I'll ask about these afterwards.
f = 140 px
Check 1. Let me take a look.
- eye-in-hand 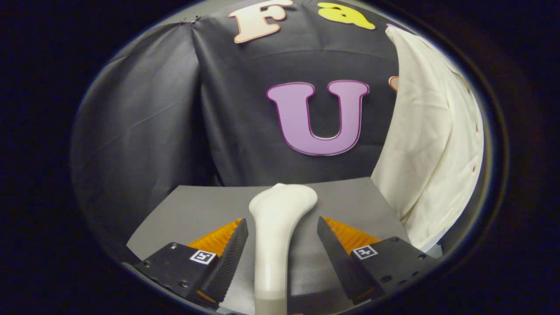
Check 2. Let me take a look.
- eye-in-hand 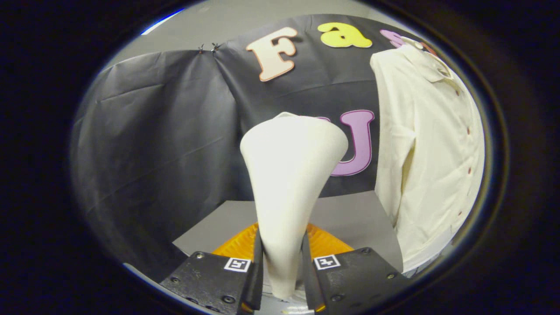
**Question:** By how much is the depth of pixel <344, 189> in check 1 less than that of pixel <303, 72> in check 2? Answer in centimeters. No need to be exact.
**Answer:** 17 centimetres

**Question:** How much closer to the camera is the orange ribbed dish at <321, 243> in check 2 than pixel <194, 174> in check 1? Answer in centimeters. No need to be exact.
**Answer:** 42 centimetres

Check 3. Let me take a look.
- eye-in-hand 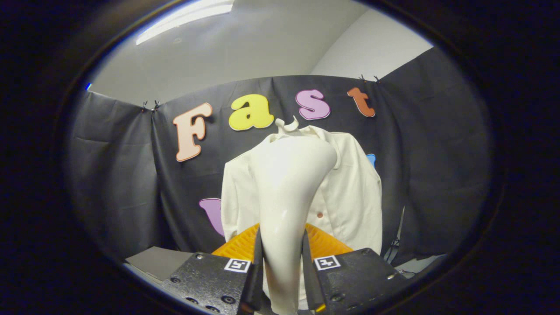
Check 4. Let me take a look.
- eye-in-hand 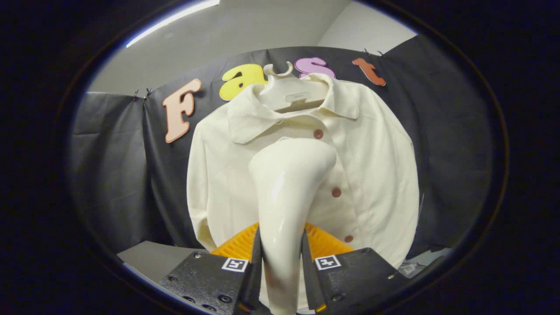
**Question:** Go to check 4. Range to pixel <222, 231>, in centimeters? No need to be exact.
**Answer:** around 18 centimetres

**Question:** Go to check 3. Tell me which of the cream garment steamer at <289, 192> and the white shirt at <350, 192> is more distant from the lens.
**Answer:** the white shirt

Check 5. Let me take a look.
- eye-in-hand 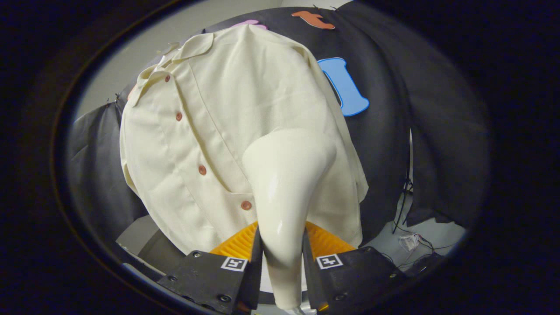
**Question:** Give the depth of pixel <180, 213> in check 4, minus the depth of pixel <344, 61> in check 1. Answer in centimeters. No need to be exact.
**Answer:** 19 centimetres

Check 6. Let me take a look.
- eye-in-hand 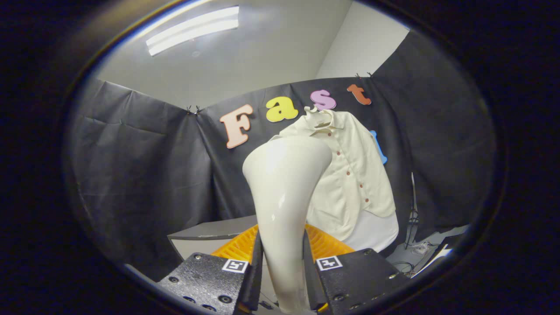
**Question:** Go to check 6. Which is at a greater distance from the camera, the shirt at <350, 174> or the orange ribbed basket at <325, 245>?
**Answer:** the shirt

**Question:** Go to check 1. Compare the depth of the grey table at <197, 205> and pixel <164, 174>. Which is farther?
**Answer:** pixel <164, 174>

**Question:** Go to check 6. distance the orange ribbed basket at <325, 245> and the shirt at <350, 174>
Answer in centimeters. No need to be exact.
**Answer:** around 51 centimetres

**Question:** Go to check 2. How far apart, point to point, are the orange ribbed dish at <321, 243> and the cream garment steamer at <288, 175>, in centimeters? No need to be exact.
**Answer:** around 7 centimetres

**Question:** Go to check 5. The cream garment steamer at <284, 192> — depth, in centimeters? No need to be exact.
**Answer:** around 11 centimetres

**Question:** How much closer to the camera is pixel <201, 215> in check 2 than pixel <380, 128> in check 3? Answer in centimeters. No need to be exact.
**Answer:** 23 centimetres

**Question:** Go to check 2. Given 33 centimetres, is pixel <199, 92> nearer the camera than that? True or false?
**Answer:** false

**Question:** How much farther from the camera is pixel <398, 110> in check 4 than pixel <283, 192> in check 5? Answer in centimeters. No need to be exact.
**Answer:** 46 centimetres

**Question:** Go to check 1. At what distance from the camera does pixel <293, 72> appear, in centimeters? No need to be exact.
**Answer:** around 40 centimetres

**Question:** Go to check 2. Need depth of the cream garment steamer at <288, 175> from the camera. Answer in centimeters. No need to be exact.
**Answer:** around 11 centimetres

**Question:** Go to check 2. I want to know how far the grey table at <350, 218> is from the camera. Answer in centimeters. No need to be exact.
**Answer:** around 29 centimetres

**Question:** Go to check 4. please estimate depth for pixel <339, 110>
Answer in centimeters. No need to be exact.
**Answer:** around 22 centimetres

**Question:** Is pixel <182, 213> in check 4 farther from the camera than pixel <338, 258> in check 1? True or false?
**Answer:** true

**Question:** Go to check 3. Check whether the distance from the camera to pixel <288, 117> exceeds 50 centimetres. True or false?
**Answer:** true

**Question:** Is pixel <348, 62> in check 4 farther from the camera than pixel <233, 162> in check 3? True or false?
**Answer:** true

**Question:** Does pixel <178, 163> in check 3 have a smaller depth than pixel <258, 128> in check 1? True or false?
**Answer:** false

